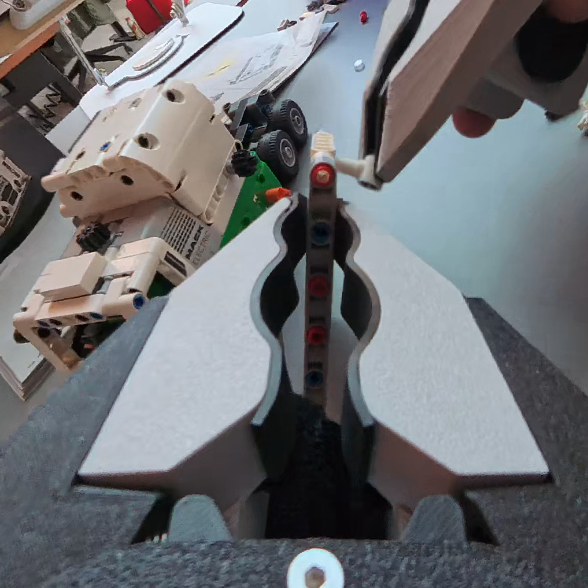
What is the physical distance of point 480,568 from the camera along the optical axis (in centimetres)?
5.2

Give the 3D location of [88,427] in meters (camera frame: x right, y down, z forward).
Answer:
(-0.030, 0.020, 0.074)

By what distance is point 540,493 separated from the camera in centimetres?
6.2

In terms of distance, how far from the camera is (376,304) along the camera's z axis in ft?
0.308

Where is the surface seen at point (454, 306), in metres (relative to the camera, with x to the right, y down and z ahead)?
(0.033, 0.002, 0.093)

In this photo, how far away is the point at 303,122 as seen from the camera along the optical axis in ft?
1.017

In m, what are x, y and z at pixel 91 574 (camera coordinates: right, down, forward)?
(-0.021, 0.030, 0.054)

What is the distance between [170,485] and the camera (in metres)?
0.067

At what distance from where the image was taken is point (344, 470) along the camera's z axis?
13.1 centimetres

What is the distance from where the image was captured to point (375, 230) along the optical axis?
0.117 metres

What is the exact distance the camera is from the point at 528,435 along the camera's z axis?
0.226 feet

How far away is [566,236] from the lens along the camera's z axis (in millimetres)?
180
